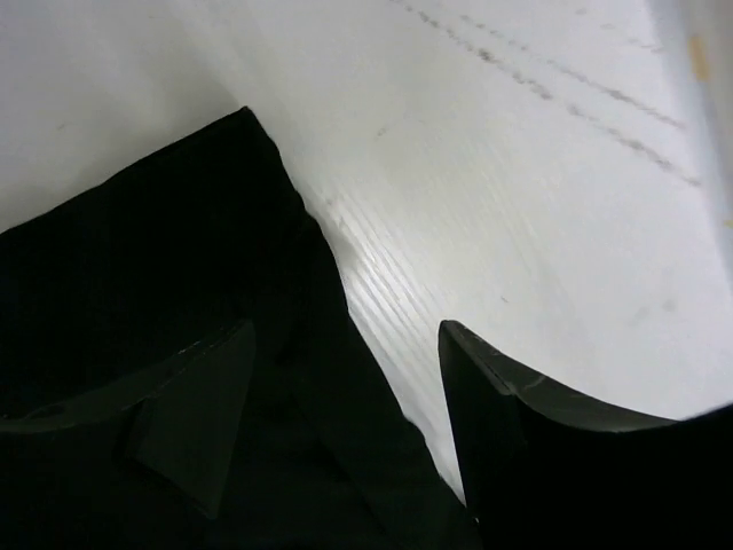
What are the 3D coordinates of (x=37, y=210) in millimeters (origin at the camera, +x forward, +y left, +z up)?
(152, 114, 24)

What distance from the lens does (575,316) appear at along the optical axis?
0.242m

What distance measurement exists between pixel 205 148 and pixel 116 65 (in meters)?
0.038

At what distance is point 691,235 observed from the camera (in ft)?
0.837

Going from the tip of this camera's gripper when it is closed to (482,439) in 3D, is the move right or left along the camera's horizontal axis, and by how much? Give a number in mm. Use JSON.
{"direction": "right", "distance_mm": 31}

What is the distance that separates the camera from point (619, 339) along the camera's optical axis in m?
0.257

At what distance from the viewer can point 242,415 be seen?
18.7 centimetres

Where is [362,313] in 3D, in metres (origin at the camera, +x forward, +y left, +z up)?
(0.200, 0.003, -0.014)

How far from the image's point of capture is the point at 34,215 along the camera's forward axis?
0.152 metres

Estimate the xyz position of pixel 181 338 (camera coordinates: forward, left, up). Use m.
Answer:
(0.175, 0.074, -0.022)

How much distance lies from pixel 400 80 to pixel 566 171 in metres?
0.095

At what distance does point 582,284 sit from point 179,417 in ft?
0.701

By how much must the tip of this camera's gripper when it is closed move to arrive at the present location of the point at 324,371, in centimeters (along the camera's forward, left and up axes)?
(4.2, 1.3, -2.2)

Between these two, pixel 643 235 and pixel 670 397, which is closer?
pixel 643 235

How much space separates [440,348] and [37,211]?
146 millimetres

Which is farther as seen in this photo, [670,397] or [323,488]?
[670,397]

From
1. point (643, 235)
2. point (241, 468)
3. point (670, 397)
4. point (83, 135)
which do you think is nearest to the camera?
point (83, 135)

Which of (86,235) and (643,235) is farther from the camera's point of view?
(643,235)

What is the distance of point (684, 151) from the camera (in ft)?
0.781

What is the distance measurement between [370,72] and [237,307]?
0.348 ft

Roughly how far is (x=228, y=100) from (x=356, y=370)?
0.391 feet

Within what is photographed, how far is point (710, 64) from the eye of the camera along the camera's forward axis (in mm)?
229

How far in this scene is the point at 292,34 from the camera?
0.534ft

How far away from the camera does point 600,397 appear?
0.867 feet

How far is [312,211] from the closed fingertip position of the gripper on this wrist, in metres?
0.058

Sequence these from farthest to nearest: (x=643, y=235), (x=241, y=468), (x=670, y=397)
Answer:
(x=670, y=397) → (x=643, y=235) → (x=241, y=468)

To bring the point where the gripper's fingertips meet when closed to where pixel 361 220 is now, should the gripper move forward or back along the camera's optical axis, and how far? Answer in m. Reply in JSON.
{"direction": "forward", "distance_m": 0.040}
